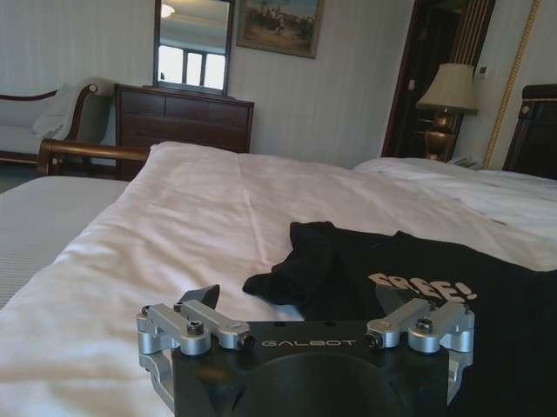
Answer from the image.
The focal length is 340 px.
Q: What's the depth of pixel (432, 237) in this frame, in cm?
A: approximately 77.7 centimetres
Q: Which of pixel (531, 274) and pixel (389, 69) is the camera farther from?
A: pixel (389, 69)
Q: Tell me the distance from the viewpoint to pixel (533, 332). I need it in cm.
A: approximately 43.0 centimetres
Q: What is the depth value of pixel (30, 292), in cm?
A: approximately 38.0 centimetres
Q: Please report the distance between the lens and pixel (382, 110). I need it in cm.
A: approximately 378.5 centimetres
